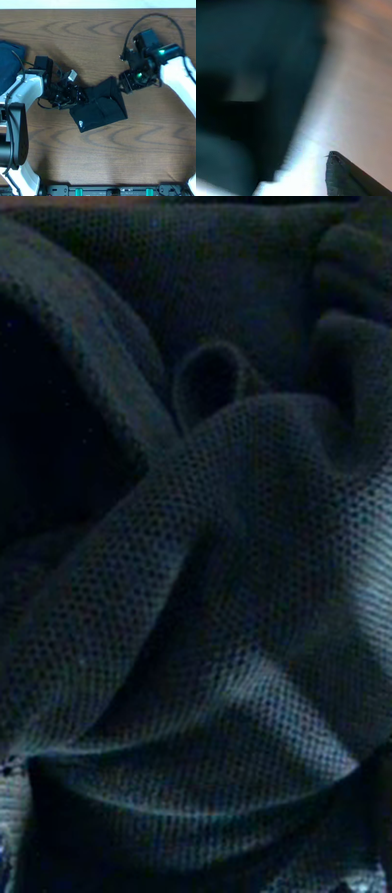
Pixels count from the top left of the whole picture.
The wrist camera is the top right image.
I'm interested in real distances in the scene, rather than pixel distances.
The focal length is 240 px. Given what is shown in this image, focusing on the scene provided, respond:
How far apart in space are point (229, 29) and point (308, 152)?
0.133m

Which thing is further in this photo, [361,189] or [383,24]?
[383,24]

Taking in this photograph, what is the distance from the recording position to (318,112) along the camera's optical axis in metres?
0.220

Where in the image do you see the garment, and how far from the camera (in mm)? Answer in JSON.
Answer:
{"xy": [224, 76], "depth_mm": 217}

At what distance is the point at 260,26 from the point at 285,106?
74 millimetres

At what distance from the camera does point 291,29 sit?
0.206 m

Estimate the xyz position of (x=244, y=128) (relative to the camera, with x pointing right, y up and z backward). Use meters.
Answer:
(-0.046, -0.028, -0.221)

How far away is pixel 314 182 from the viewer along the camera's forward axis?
0.236 m

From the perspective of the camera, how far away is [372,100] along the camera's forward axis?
0.208 meters

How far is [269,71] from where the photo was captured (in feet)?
0.700

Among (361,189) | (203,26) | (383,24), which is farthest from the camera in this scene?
(203,26)

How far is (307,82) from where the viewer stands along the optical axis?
0.704 ft

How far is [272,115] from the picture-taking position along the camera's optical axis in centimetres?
22.0

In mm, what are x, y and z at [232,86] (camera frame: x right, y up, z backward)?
(-57, 10, -218)

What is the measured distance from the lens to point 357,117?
0.214 meters

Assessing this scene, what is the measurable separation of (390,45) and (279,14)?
0.091m

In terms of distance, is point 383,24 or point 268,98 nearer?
point 383,24

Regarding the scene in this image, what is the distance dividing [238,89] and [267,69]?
0.032 m
